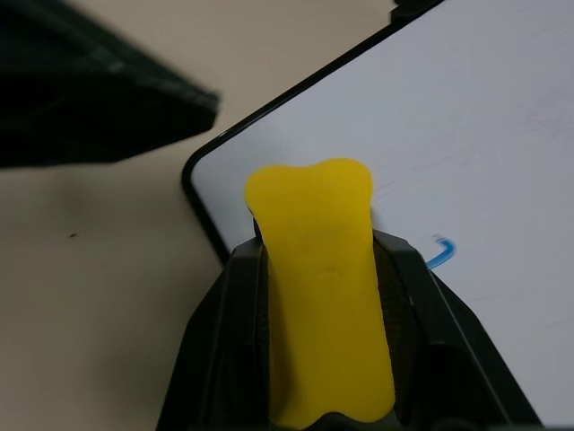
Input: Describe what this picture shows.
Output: A black gripper holds a yellow object with a wavy end over a white board with a black rim and a small blue mark on it.
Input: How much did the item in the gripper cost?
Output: I can't tell its price from the photo.
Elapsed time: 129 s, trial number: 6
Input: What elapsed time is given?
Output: 129 s
Input: what is distance of the eraser seen at [319, 288] to the camera
Tell me briefly.
Output: Looks like 3.5 inches.
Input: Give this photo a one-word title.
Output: Grasp
Input: Quick check: how far is point [485, 347] from the eraser seen at [319, 288]? Answer in a sentence.
Output: I'd say 1.5 inches.
Input: Distance of point [360, 261] from the lens? Answer in a sentence.
Output: Point [360, 261] sits about 3.6 inches away.
Input: How far from point [214, 352] is point [318, 188]? Tell me briefly.
Output: Looks like 2.1 inches.
